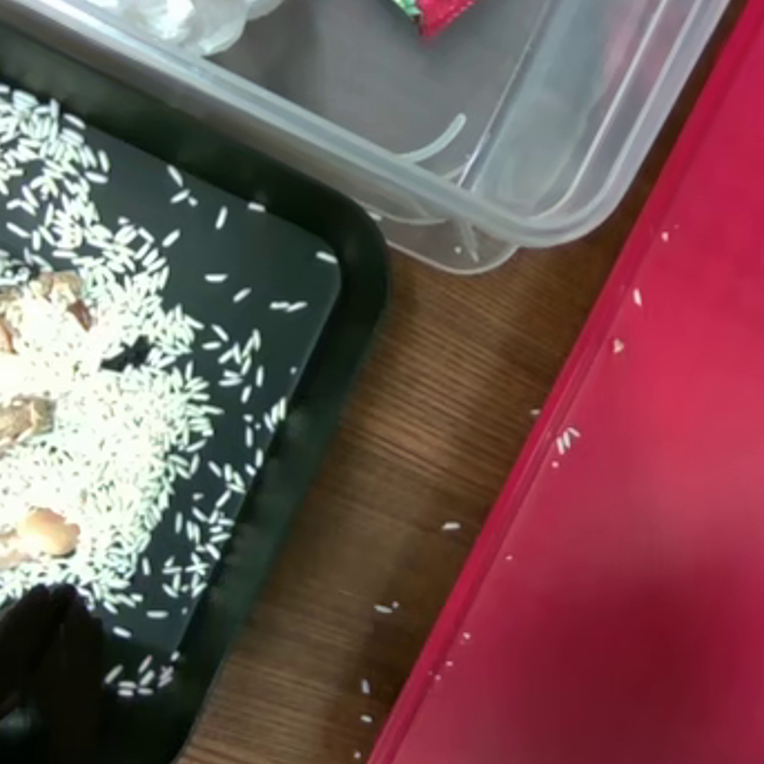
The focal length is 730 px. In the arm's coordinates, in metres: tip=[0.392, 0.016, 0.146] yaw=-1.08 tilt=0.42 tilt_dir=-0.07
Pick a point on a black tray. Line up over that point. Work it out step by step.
Black tray: pixel (301, 413)
Spot straight below the gripper: (342, 428)
Error right in the image ≈ -0.012 m
Error up in the image ≈ 0.003 m
Image right, in the arm's axes = (cos(yaw), sin(yaw)) = (cos(-1.08), sin(-1.08)) = (0.471, -0.882)
Image up, in the arm's axes = (-sin(yaw), cos(yaw)) = (0.882, 0.471)
Move = error right * image right + error up * image up = -0.012 * (0.471, -0.882) + 0.003 * (0.882, 0.471) = (-0.003, 0.012) m
New position = tip + move = (0.392, 0.016) + (-0.003, 0.012) = (0.389, 0.028) m
Length of the move = sqrt((-0.003)^2 + 0.012^2) = 0.012 m
Lined up before the move (within 0.02 m)? 0.012 < 0.02, so yes
